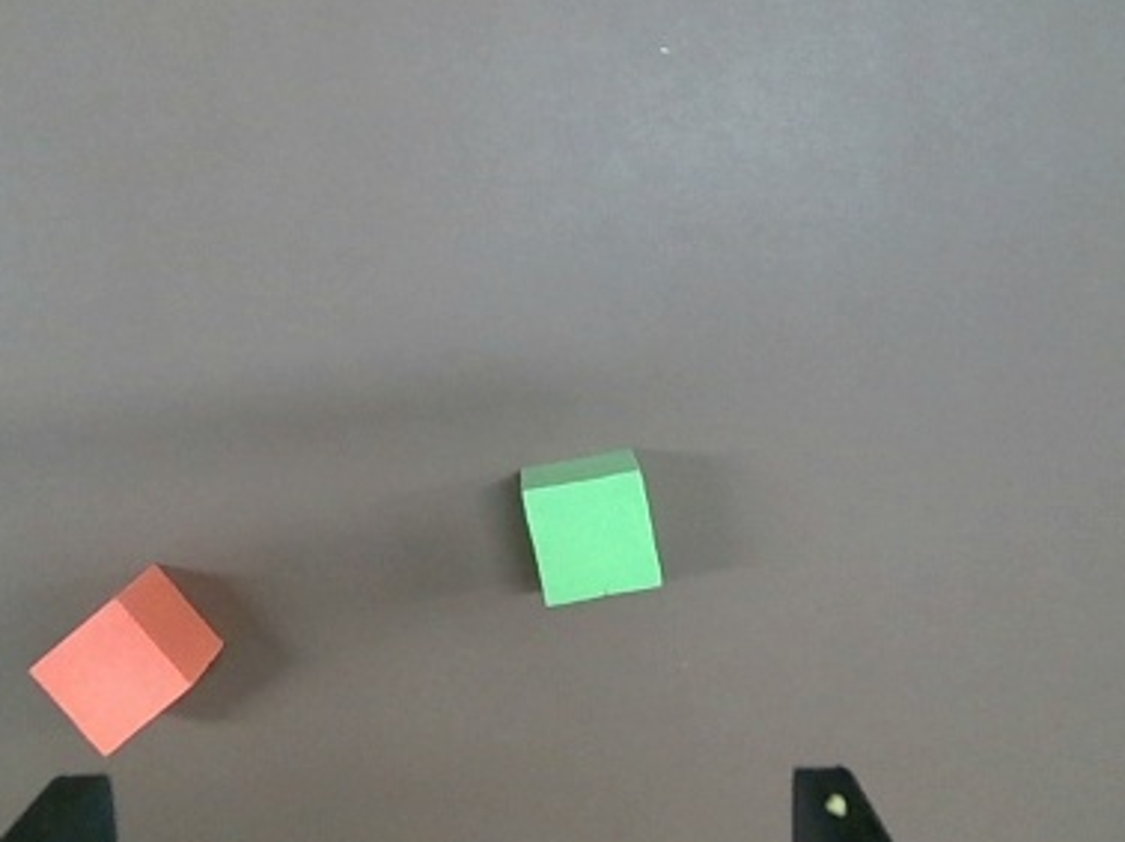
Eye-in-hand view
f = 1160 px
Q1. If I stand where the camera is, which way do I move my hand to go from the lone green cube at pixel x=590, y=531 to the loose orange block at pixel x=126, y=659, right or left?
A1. left

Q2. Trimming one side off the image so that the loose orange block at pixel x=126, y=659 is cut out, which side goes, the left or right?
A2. left

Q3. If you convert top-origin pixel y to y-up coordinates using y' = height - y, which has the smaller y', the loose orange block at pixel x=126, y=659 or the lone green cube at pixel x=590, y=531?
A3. the loose orange block

